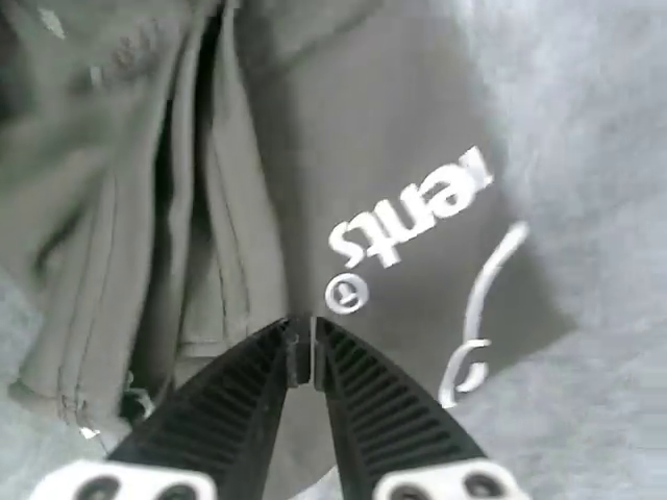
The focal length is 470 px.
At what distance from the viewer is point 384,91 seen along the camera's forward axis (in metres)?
0.142

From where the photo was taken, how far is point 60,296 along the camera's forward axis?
0.489 feet

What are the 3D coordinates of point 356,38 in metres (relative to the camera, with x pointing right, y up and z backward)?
(0.004, 0.061, -0.136)

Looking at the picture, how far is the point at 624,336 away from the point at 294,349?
13.4cm

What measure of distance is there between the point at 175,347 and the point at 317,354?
0.061 metres

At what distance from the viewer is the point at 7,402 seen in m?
0.181

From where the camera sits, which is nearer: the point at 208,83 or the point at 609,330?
the point at 208,83

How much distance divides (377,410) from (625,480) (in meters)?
0.174

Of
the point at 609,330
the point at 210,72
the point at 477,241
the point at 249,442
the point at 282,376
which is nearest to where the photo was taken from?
the point at 249,442

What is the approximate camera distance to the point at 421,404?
0.317 ft

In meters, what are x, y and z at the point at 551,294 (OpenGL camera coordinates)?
(0.076, -0.016, -0.173)

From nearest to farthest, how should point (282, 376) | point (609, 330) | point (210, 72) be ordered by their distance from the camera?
point (282, 376) → point (210, 72) → point (609, 330)

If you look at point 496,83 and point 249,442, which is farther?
point 496,83

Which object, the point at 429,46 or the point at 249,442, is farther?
the point at 429,46

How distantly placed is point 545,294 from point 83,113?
16.5cm

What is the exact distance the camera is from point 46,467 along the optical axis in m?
0.194

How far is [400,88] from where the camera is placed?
0.144 meters

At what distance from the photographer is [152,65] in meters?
0.136

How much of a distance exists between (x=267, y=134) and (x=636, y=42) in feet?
0.387

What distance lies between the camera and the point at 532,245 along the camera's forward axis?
0.166 metres

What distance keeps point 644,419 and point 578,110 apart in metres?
0.131

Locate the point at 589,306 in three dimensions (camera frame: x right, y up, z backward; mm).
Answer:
(91, -21, -175)

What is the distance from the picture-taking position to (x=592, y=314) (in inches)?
6.92
